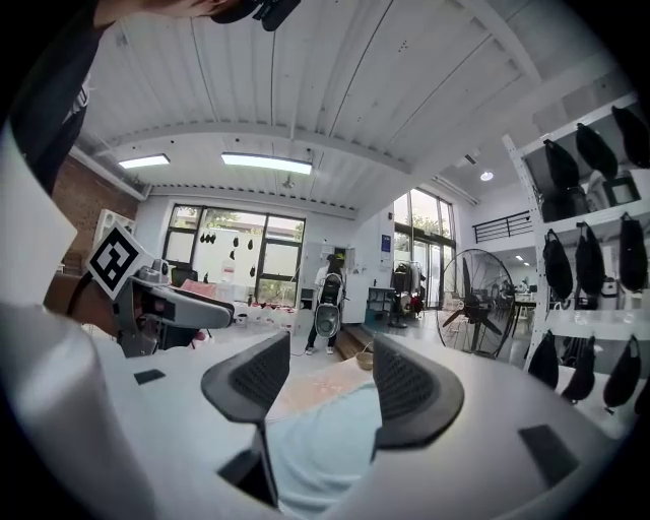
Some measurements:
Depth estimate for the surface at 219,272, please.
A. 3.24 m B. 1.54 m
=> A.
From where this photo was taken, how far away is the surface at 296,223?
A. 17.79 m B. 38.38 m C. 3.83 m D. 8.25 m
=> C.
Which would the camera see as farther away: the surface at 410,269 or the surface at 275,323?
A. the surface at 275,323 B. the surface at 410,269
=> B.
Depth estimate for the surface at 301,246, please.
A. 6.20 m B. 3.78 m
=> B.
